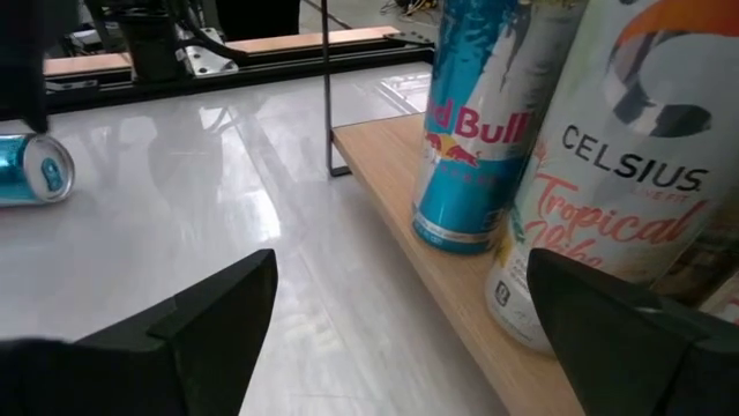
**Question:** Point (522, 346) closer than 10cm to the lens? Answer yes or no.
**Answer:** no

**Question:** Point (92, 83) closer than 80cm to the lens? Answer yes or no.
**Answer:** yes

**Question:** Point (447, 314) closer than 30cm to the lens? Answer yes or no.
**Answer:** yes

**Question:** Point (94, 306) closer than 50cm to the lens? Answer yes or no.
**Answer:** yes

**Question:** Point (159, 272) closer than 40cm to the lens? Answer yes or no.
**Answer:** yes

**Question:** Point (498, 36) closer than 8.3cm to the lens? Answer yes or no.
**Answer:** no

